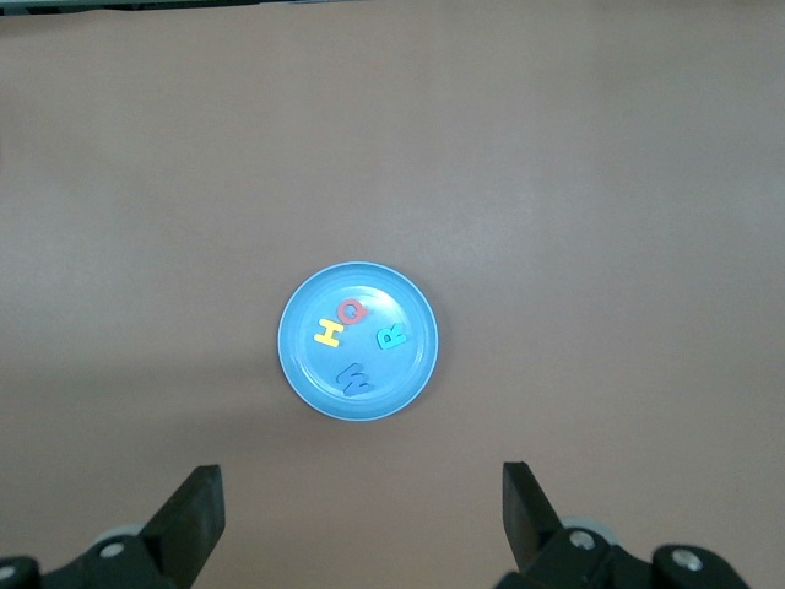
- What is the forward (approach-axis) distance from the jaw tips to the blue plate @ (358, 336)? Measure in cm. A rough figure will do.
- I'd say 44 centimeters.
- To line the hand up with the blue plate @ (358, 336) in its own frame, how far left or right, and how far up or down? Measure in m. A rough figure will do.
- Go 0.03 meters left and 0.04 meters down.
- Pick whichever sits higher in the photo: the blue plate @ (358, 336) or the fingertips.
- In the photo, the blue plate @ (358, 336) appears higher than the fingertips.
